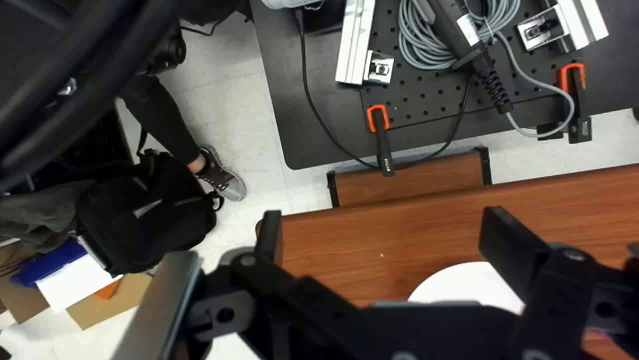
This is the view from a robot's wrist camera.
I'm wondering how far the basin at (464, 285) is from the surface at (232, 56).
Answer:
1.40m
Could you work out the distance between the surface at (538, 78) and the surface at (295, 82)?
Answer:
0.37m
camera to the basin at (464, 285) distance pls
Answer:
0.54m
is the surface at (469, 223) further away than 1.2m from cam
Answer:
nope
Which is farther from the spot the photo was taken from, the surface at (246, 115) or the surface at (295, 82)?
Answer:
the surface at (246, 115)
